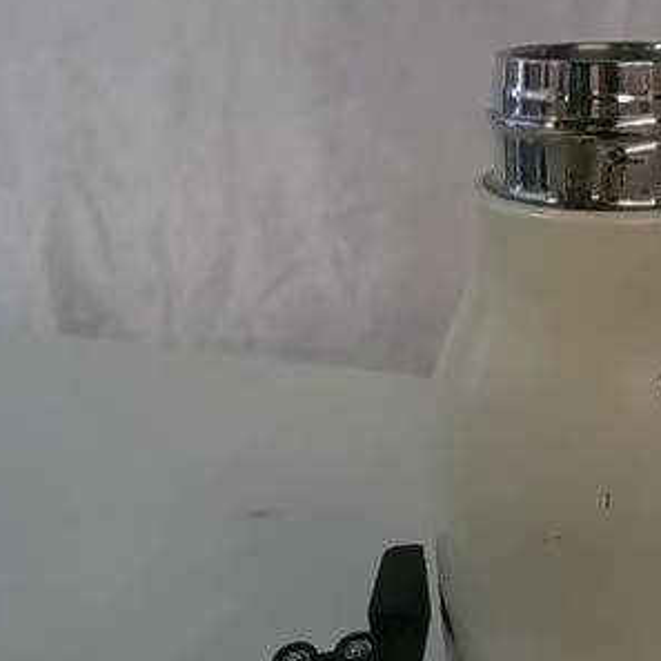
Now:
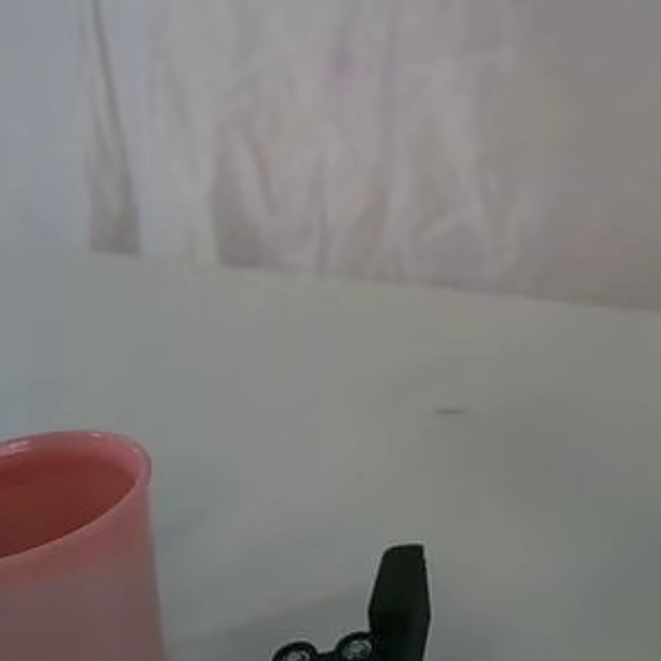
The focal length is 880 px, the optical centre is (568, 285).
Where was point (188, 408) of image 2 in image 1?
out of view
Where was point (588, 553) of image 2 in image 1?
out of view
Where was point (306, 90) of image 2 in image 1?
[142, 143]
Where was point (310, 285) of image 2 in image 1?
[142, 355]
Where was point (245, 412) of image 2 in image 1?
[31, 517]
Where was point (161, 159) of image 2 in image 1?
out of view
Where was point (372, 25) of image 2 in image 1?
[211, 76]
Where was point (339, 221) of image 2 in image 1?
[183, 281]
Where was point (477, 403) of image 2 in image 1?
[294, 500]
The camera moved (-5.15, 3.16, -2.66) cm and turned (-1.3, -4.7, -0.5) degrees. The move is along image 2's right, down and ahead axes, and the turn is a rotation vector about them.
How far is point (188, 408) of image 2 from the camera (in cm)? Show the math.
Same point in image 1: out of view, so can't triangulate
Depth by eye ≈ 46.6 cm
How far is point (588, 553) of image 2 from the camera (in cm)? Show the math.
Same point in image 1: out of view, so can't triangulate
Depth by eye ≈ 34.4 cm
